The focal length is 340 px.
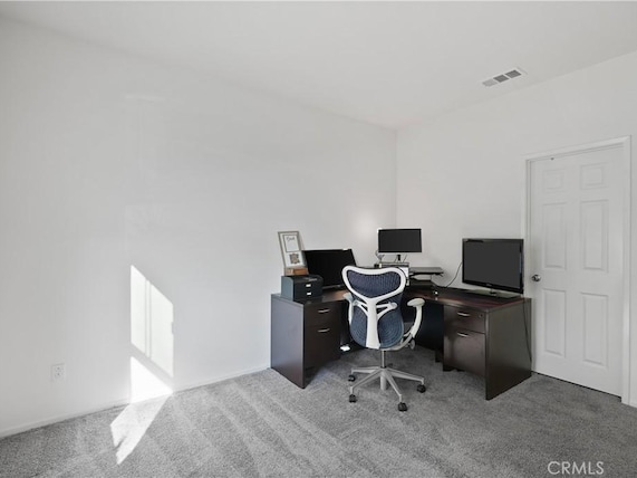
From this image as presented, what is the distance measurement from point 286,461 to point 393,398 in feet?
3.70

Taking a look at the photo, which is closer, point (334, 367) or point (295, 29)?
point (295, 29)

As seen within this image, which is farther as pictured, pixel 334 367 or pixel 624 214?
pixel 334 367

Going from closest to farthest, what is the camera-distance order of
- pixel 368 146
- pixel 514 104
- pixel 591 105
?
pixel 591 105, pixel 514 104, pixel 368 146

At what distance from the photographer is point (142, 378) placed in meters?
2.89

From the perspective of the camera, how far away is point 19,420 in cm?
247

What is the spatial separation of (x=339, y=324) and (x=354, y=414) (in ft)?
2.91

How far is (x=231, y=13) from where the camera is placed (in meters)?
2.34

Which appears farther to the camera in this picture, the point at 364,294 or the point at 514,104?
the point at 514,104

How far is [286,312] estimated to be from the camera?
331 centimetres

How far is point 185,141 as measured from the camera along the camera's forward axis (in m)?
3.14

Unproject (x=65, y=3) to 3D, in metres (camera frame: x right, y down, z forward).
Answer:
(-1.63, -1.52, 2.29)

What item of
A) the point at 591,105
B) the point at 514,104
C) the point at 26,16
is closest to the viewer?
the point at 26,16

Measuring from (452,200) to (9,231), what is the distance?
162 inches

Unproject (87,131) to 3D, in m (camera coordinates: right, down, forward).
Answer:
(-1.77, -0.83, 2.71)

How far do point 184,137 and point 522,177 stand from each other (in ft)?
10.8

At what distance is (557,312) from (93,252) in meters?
4.11

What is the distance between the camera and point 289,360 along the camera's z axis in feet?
10.7

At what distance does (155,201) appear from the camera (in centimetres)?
299

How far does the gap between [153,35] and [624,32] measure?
3.49 meters

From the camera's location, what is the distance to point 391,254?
4.46 metres

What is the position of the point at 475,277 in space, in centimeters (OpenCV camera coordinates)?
(162, 40, 347)

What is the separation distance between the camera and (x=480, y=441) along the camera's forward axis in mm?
2221
